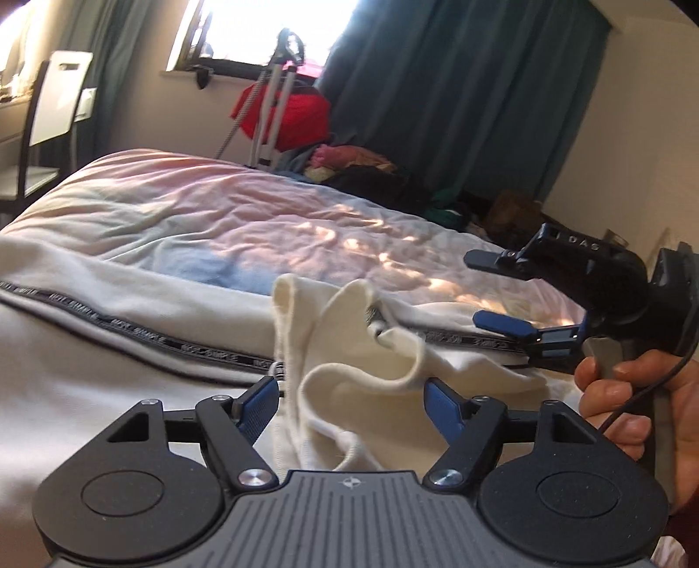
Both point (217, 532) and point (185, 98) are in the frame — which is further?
point (185, 98)

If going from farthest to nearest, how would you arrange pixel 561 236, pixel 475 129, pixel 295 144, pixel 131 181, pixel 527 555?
pixel 475 129
pixel 295 144
pixel 131 181
pixel 561 236
pixel 527 555

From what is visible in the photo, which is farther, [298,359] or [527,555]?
[298,359]

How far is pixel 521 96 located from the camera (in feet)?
4.705

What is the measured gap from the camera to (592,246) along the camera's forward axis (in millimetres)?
158

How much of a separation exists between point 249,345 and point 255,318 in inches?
0.95

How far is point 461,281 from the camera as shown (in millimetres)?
551

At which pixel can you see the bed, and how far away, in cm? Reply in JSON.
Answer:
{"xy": [245, 218], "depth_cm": 46.9}

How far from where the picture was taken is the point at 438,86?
4.554ft

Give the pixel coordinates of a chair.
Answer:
(57, 104)

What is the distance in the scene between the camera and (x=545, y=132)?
157.3 centimetres

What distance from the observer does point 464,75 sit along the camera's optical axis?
4.449ft

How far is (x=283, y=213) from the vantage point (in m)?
0.523

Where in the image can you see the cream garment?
(358, 375)

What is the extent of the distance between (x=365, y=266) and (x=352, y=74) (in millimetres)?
1330

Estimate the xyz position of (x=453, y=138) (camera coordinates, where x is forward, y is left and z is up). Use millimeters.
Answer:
(1570, -557, 911)

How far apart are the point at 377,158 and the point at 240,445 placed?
61.87 inches

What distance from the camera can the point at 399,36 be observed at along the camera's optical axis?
3.903 ft

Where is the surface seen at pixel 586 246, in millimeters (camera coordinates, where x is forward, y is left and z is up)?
(159, -142, 35)

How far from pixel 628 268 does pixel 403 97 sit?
5.374 ft

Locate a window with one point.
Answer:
(261,31)
